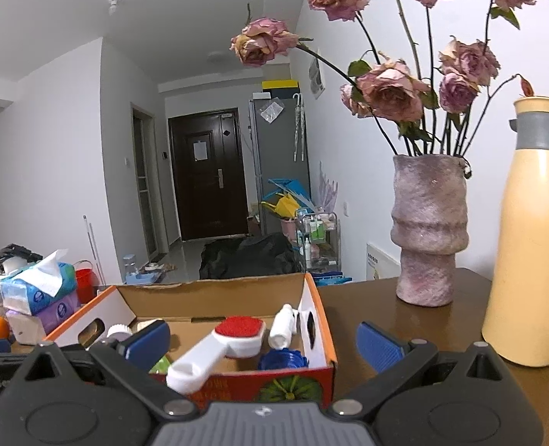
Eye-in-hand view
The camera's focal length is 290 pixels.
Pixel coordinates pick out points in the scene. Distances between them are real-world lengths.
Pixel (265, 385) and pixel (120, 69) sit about 357.7cm from each other.
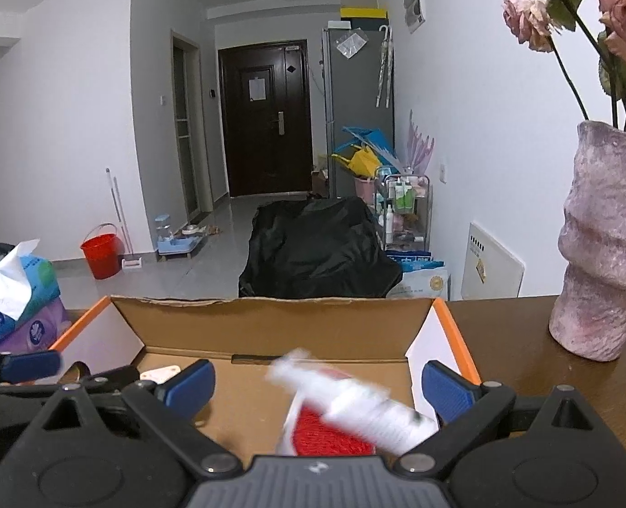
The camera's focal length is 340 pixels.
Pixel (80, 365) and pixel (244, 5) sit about 458.7cm from each other.
